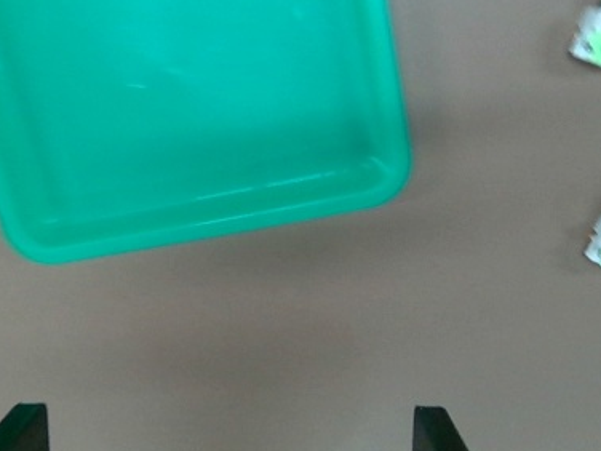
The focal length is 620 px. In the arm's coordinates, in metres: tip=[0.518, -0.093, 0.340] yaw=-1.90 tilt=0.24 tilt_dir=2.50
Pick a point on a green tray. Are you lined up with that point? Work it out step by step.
Green tray: pixel (165, 47)
Spot straight below the gripper: (291, 128)
Error right in the picture ≈ -0.097 m
Error up in the picture ≈ 0.064 m
Picture right, in the arm's axes = (cos(yaw), sin(yaw)) = (cos(-1.90), sin(-1.90)) = (-0.323, -0.946)
Picture up, in the arm's axes = (-sin(yaw), cos(yaw)) = (0.946, -0.323)
Move = error right · picture right + error up · picture up = -0.097 · (-0.323, -0.946) + 0.064 · (0.946, -0.323) = (0.092, 0.071) m
New position = tip + move = (0.518, -0.093) + (0.092, 0.071) = (0.610, -0.022) m
Distance to move = √(0.092² + 0.071²) = 0.116 m
Lined up (within 0.02 m)? 0.116 ≥ 0.02, so no
